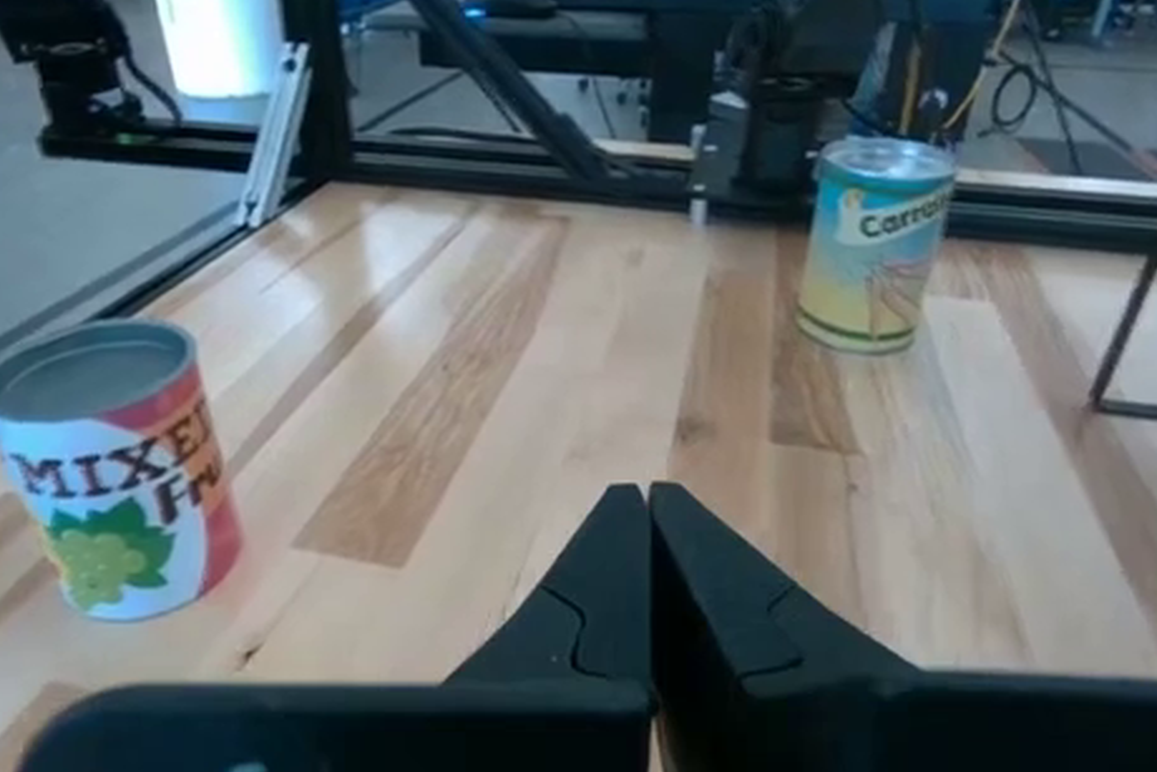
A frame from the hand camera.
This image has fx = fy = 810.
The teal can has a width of 6.3 centimetres.
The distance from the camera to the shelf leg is 35.7 centimetres.
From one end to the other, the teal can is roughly 11.1 centimetres.
